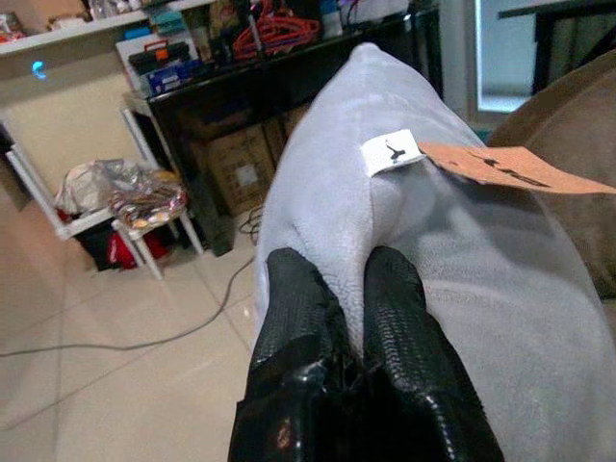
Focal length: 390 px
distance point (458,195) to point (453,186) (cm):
0.3
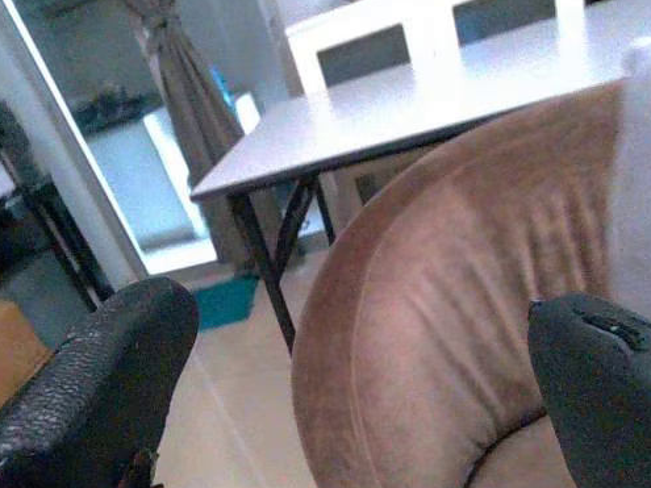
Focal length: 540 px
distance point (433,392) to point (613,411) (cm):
58.0
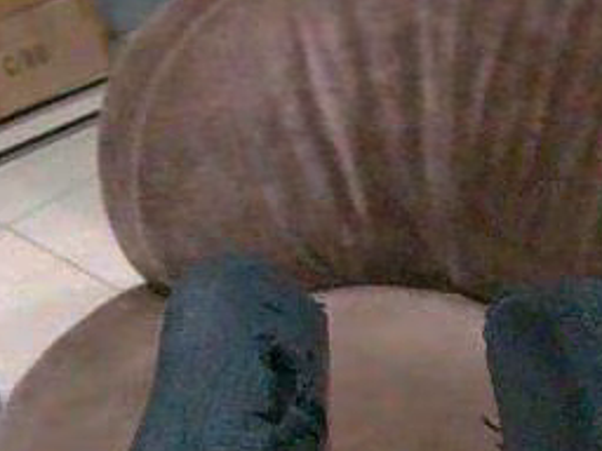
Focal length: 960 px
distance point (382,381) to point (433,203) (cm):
16.6
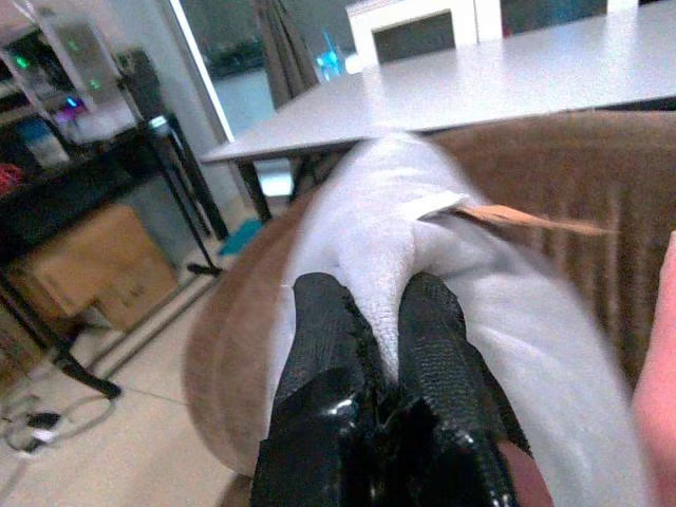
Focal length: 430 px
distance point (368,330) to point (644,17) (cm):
110.5
